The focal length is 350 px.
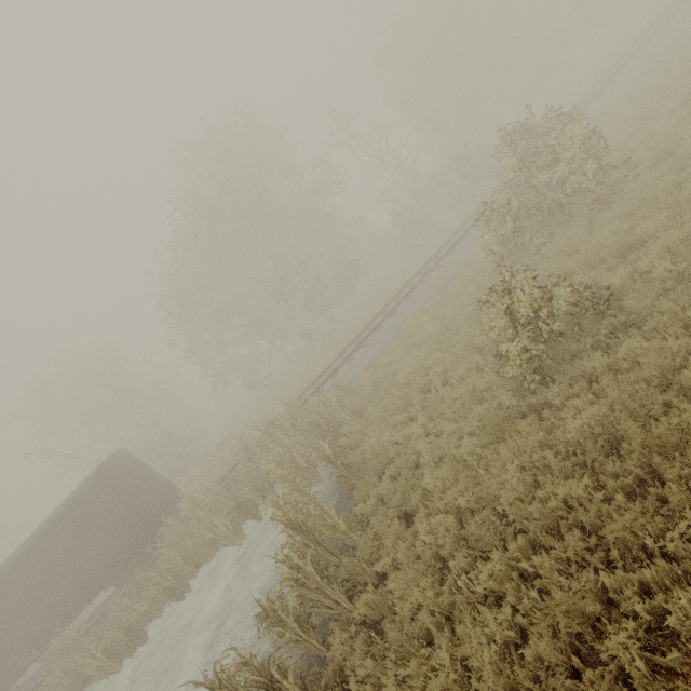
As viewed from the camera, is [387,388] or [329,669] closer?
[329,669]

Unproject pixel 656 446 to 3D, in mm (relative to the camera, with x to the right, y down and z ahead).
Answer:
(3948, 1279, 4379)

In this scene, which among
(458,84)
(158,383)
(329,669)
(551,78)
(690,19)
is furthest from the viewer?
(158,383)

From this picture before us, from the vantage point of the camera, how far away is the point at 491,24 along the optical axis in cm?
2797

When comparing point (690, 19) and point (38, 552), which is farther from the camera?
point (690, 19)

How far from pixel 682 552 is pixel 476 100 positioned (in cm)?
3198

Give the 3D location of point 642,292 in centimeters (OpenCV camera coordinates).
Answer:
(547, -98, 636)

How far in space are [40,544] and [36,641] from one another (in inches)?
177

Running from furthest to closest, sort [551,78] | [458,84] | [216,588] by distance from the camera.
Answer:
[551,78] > [458,84] > [216,588]

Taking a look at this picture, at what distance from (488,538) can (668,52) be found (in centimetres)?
2246

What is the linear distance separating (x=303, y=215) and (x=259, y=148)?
9.02 meters

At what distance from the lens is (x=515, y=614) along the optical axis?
15.1 feet

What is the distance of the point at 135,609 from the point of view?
14531 mm

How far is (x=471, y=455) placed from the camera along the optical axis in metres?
6.86

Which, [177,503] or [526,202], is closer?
[526,202]

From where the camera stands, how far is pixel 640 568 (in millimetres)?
4000

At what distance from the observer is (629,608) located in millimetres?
3641

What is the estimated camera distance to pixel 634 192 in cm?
884

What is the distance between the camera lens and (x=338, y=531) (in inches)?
297

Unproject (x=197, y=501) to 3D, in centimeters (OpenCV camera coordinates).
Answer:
(-651, 684, 1515)

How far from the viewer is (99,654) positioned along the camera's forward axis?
12.4 metres
